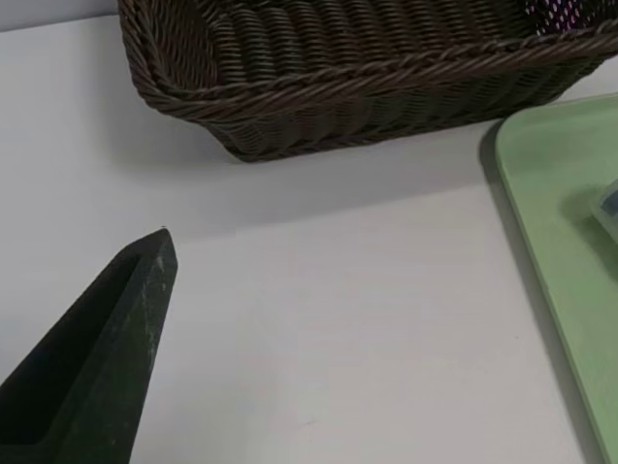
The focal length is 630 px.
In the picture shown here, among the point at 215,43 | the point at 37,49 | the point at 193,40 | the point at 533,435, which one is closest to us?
the point at 533,435

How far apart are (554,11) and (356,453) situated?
12.80 inches

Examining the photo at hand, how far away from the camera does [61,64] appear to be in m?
0.485

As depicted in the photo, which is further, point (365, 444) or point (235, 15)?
point (235, 15)

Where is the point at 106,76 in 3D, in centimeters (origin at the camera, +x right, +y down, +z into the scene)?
(-14.6, -11.3, 47.6)

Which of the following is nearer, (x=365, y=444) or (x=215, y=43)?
(x=365, y=444)

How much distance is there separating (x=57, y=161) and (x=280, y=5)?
7.80 inches

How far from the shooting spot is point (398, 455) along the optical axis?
320 mm

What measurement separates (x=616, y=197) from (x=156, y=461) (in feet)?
0.968

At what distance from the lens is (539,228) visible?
377mm

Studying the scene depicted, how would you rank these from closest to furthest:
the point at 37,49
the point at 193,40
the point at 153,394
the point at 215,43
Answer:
the point at 153,394 < the point at 193,40 < the point at 215,43 < the point at 37,49

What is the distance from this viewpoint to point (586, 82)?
0.435 meters

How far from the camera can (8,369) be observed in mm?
367

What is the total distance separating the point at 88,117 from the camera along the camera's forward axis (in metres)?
0.457

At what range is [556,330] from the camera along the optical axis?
34.1 cm

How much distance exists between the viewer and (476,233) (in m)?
0.382

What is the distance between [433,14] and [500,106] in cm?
10.4

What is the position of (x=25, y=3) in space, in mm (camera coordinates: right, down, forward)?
(-208, -168, 490)

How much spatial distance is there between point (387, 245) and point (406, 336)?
0.199ft

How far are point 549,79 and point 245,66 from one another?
0.672ft

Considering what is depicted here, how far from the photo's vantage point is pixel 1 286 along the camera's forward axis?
39.4 centimetres

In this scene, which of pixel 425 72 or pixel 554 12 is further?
pixel 554 12

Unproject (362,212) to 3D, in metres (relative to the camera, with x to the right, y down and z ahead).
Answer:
(0.035, -0.012, 0.397)
